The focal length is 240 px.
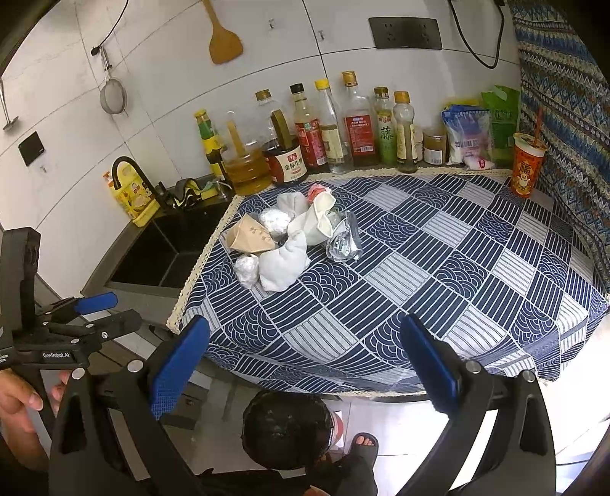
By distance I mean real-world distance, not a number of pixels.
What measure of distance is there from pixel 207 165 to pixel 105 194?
0.418 m

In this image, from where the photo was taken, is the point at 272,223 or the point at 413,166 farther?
the point at 413,166

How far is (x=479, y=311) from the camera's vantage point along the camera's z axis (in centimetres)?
24.8

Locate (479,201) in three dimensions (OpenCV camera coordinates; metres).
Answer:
(0.369, -0.107, 0.376)

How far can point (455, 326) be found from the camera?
24.9 cm

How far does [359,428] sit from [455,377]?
1.074m

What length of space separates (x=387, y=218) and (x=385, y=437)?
965 millimetres

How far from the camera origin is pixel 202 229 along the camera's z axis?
0.740m

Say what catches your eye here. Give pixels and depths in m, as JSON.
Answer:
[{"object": "black bin", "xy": [288, 432], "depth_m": 0.553}]

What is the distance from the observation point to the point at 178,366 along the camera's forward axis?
8.1 centimetres

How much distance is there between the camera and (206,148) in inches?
23.27

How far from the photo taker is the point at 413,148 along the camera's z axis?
18.09 inches

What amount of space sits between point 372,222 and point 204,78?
1.965 ft

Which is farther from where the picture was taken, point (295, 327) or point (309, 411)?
point (309, 411)

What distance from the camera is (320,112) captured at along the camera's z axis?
18.83 inches

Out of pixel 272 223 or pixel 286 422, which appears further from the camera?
pixel 286 422

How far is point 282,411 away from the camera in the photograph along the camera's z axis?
574 mm

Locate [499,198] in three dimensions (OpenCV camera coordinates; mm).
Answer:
(432, -120, 367)
